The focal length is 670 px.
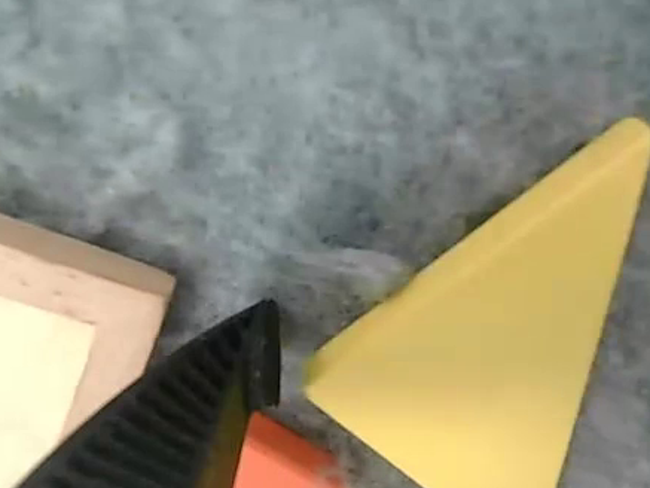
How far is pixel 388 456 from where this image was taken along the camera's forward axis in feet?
0.399

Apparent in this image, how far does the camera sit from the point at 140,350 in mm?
112

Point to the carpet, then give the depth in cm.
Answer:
[284,9], 9.6 cm

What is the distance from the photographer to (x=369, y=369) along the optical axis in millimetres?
113

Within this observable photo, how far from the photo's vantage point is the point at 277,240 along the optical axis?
0.371 ft

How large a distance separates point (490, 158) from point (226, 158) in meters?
0.042

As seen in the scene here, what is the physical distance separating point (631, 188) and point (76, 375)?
0.097 m

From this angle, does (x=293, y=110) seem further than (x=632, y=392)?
No

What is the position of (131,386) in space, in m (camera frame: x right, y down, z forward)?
(-0.028, 0.021, 0.099)

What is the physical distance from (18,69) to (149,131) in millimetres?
21

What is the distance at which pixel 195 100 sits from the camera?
0.336 feet

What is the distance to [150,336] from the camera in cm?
11.1

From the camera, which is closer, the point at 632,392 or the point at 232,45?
the point at 232,45

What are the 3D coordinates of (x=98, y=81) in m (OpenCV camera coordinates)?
(-0.034, -0.025, 0.101)

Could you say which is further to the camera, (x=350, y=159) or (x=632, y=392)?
(x=632, y=392)

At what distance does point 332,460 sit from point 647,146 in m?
0.081

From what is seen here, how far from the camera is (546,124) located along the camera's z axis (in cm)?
10.3

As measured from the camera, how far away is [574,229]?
101 millimetres
